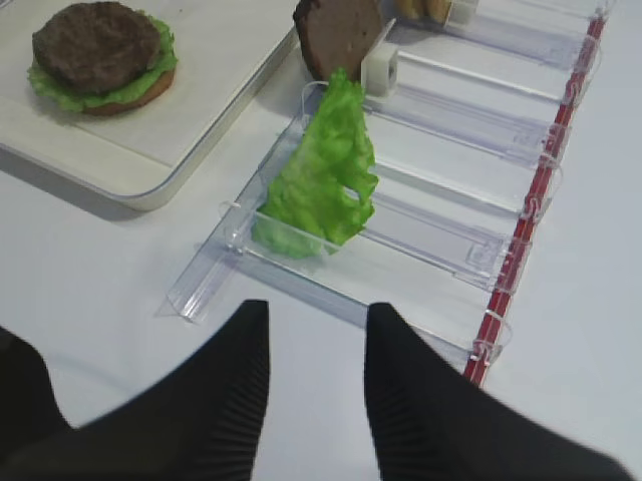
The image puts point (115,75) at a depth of thirty-six centimetres.
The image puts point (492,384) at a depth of twenty-seven centimetres.
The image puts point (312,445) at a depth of twenty-six centimetres.
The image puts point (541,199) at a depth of thirty-four centimetres.
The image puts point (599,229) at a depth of thirty-two centimetres.
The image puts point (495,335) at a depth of twenty-nine centimetres.
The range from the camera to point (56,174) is thirty-six centimetres.
